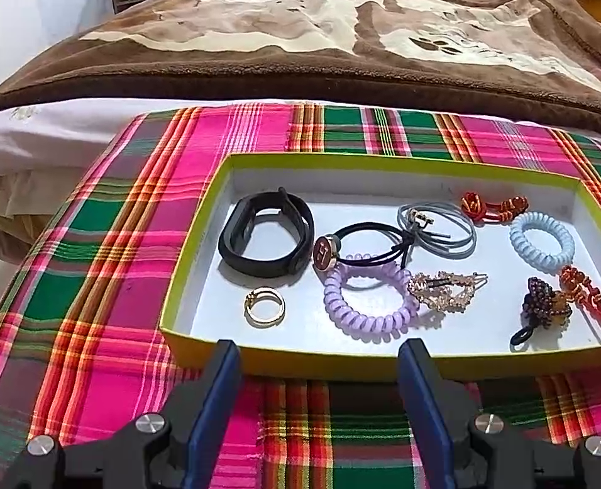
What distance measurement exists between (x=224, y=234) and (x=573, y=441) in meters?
0.231

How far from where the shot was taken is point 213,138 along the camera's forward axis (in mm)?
347

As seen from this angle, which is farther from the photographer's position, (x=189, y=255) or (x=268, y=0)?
(x=268, y=0)

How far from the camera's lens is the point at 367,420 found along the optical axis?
16.6 cm

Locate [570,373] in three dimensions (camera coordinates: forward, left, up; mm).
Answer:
(171, -152, -73)

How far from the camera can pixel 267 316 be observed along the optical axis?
20.7 centimetres

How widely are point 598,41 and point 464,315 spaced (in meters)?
1.294

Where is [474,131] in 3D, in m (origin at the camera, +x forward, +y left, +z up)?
(0.352, -0.176, 0.115)

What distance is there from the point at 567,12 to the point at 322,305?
1.627 meters

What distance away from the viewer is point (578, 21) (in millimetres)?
966

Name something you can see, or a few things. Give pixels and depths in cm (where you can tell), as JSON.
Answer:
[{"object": "gold ring", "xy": [264, 307]}, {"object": "lilac coil tie", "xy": [368, 304]}, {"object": "sparkly clip", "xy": [446, 289], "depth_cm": 21.3}, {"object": "black band", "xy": [267, 237]}, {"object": "shallow tray", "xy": [193, 256], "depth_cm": 21.2}, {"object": "brown blanket", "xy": [355, 55]}]

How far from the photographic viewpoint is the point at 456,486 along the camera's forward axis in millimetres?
61

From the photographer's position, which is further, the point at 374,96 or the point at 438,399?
the point at 374,96

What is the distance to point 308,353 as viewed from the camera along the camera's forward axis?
0.158 metres

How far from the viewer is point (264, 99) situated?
50.2cm

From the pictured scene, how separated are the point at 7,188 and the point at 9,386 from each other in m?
0.505

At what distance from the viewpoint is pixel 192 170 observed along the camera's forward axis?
1.016ft
